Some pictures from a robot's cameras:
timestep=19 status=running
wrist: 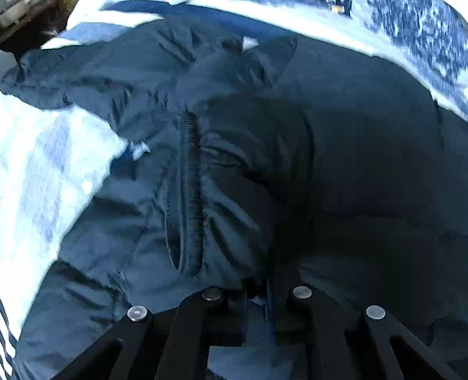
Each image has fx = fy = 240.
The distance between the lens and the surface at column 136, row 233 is 0.14 m.
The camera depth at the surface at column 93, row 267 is 0.14 m.
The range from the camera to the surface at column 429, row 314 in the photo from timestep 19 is 0.11 m.
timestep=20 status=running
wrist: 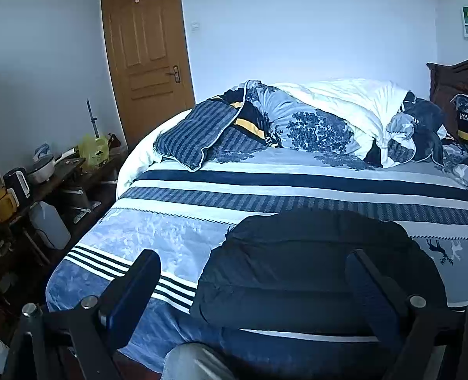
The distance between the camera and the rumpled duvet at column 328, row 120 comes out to 1.03 m.
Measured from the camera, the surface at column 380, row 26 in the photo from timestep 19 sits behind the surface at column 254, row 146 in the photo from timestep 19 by 0.29 m.
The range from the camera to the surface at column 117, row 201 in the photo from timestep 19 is 0.15 m.
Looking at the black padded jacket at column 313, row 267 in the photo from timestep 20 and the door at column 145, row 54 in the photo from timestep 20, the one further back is the door.
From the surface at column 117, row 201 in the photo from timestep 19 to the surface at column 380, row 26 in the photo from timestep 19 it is 0.69 m.
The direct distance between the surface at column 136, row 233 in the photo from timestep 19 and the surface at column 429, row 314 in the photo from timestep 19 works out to 0.21 m.
